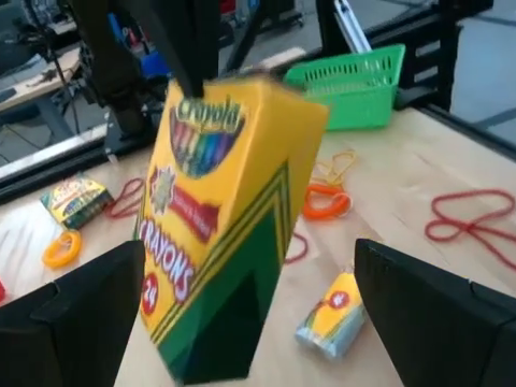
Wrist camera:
Report the horizontal and vertical correction that brings the gripper in line with the larger yellow-and-green crayon box seen at (238, 140). Answer in a sentence. Lining up the fingers on the larger yellow-and-green crayon box seen at (238, 140) means moving them 5 millimeters to the left and 36 millimeters up.
Along the approach vector, what's the offset from the TCP to the larger yellow-and-green crayon box seen at (238, 140)? Answer in a sentence. Ignoring sideways offset, the larger yellow-and-green crayon box seen at (238, 140) is ahead of the fingertips along the tool axis by 6 millimeters.
